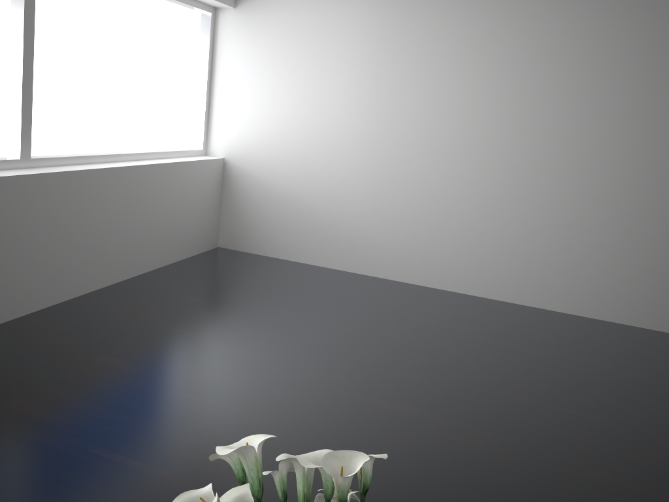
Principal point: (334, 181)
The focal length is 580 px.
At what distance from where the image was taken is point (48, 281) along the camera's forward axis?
144 inches

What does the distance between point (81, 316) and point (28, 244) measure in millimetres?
543

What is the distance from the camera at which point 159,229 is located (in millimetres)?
4668

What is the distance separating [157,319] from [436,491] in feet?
6.93

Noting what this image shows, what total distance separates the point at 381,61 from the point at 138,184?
7.26 ft

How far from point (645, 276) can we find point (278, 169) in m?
3.13

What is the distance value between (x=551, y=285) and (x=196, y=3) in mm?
3832

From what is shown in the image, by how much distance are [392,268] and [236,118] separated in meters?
2.01

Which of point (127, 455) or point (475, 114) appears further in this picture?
point (475, 114)

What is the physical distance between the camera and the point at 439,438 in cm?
258

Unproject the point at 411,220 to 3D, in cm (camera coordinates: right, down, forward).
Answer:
(66, 33, 491)

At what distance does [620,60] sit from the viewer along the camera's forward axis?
14.0 ft

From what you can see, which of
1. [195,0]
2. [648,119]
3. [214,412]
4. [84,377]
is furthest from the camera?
[195,0]

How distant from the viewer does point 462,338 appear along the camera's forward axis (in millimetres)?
3798

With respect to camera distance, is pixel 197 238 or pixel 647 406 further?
pixel 197 238

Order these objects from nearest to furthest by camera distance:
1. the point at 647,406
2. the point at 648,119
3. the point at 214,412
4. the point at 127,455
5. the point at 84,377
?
the point at 127,455, the point at 214,412, the point at 84,377, the point at 647,406, the point at 648,119

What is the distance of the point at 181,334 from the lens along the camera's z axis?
11.3 ft

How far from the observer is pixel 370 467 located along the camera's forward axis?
1.17 m

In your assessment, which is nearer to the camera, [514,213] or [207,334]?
[207,334]

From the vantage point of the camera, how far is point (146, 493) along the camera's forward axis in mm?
2047

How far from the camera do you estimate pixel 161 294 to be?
4107 millimetres

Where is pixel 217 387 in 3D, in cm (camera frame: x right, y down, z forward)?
(-58, 102, 285)

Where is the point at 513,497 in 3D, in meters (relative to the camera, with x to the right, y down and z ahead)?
(0.69, 1.21, 2.21)
